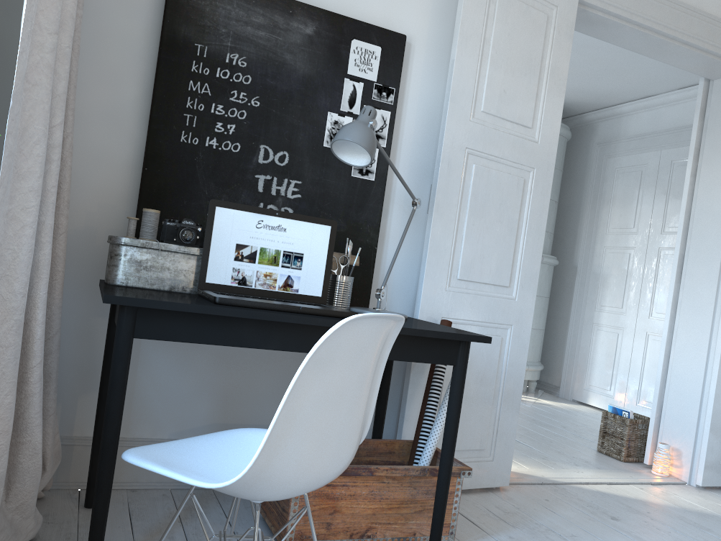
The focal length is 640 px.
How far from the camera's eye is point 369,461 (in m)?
2.40

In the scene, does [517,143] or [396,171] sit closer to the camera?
[396,171]

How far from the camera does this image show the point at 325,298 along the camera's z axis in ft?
7.28

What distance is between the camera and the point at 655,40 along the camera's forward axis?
333 cm

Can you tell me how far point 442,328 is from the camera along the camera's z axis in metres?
2.12

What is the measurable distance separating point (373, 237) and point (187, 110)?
34.3 inches

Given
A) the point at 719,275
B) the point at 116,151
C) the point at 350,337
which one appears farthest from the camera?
the point at 719,275

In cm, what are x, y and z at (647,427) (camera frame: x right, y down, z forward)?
(177, 97, 392)

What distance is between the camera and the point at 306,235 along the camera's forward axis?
7.17ft

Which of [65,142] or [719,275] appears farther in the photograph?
[719,275]

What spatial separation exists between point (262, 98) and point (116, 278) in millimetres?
909

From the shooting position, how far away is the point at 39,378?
161 cm

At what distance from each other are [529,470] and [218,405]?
174cm

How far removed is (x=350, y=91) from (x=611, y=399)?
422 centimetres

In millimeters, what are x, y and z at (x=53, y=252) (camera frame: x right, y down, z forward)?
(-929, -53, 1930)

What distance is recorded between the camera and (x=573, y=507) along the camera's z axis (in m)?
2.84

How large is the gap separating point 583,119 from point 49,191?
19.1 feet

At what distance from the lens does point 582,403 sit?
5.97 metres

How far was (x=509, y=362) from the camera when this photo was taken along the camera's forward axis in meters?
2.90

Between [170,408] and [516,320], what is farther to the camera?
[516,320]

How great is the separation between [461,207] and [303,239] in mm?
823

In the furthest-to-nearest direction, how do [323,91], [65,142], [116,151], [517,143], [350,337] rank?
[517,143], [323,91], [116,151], [65,142], [350,337]

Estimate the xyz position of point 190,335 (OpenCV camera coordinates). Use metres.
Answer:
(-0.46, 0.18, 1.71)
